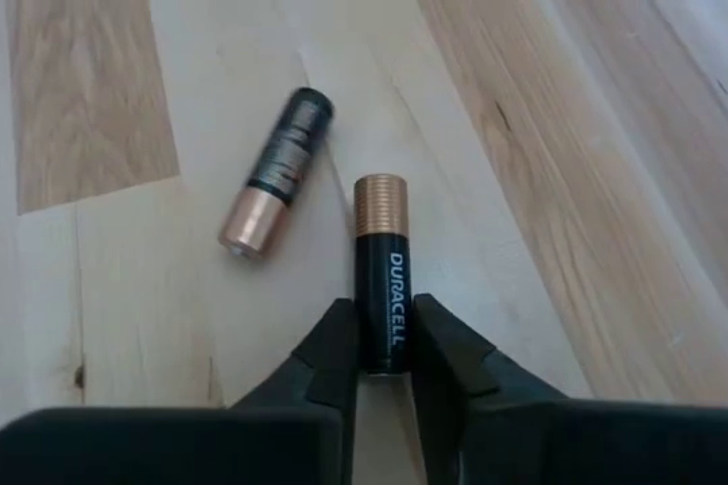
To pick up the battery at column 382, row 263, how wide is it across in mm?
Answer:
12 mm.
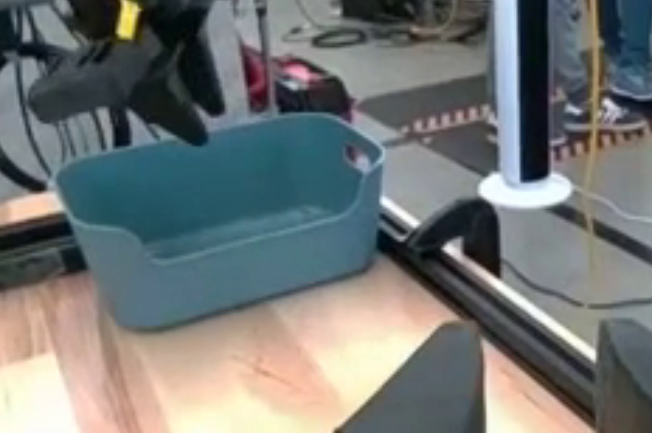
To pick up the blue bin at column 226, row 220, how wide is it across in mm?
Answer:
186 mm.
